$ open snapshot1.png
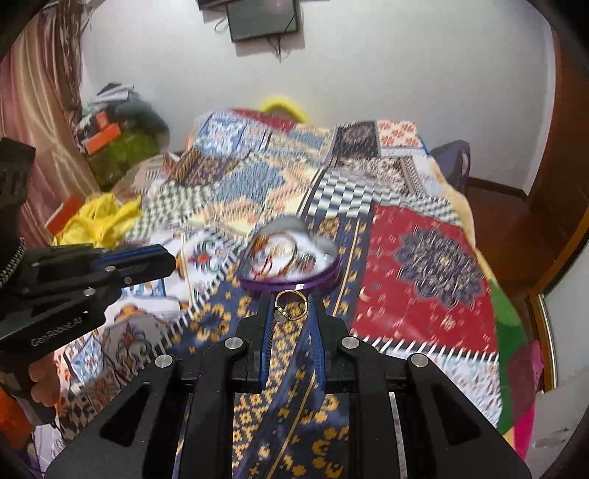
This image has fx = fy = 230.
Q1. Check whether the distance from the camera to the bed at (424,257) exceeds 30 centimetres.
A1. Nope.

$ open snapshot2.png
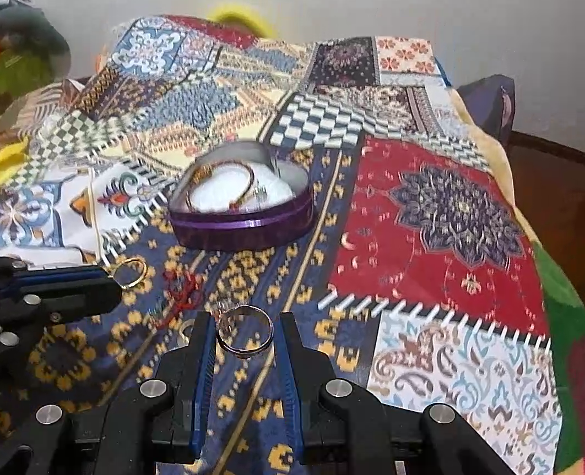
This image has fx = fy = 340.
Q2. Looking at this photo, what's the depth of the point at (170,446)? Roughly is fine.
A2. 6 centimetres.

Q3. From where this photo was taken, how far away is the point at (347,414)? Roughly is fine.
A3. 7 centimetres.

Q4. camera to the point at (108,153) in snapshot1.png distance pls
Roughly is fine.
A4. 112 centimetres.

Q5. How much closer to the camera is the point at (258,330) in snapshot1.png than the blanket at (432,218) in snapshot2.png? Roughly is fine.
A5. 15 centimetres.

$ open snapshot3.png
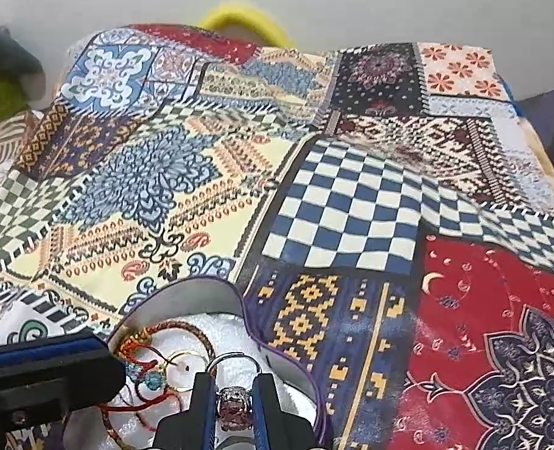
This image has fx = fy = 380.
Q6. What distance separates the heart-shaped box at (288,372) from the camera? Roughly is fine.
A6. 13 centimetres.

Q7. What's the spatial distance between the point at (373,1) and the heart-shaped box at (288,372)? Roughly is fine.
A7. 127 centimetres.

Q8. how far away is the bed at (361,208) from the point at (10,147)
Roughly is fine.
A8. 97 centimetres.

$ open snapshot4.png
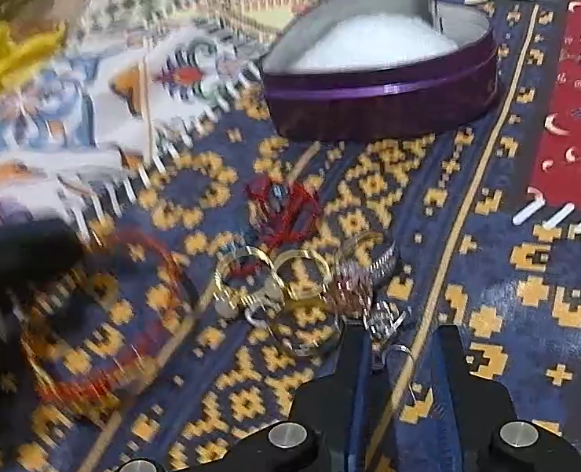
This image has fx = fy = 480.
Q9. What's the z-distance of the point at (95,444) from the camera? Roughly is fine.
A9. 13 centimetres.

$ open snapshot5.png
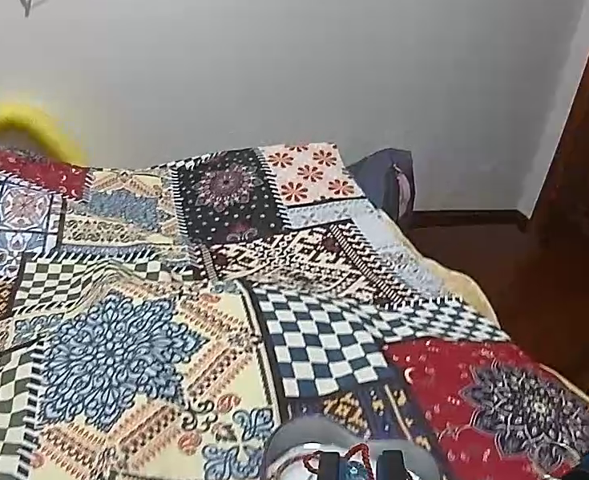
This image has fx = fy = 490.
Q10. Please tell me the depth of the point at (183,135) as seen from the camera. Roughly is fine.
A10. 142 centimetres.

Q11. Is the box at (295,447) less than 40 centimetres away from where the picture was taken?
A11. Yep.

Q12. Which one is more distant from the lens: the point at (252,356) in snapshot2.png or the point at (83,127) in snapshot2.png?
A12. The point at (83,127) in snapshot2.png.

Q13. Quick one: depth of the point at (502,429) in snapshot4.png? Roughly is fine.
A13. 7 centimetres.

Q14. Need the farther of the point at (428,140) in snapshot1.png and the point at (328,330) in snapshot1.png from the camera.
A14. The point at (428,140) in snapshot1.png.

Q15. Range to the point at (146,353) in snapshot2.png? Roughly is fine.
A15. 17 centimetres.

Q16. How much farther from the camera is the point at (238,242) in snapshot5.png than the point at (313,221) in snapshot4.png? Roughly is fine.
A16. 49 centimetres.

